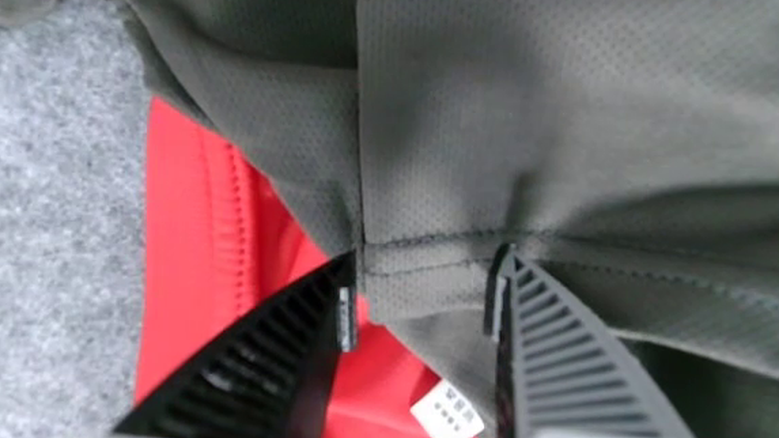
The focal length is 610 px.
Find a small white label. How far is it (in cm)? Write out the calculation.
Position in the image: (449, 415)
Edges: (427, 432), (468, 400)
Size in pixels = √((468 - 427)² + (432 - 400)²) = 52 px
True size ≈ 1.3 cm
Distance from the camera = focal length · true size / size in pixels = 610 · 1.3 / 52 = 15.2 cm
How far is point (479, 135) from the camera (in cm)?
12.5
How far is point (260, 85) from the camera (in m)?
0.126
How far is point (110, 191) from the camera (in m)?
0.151
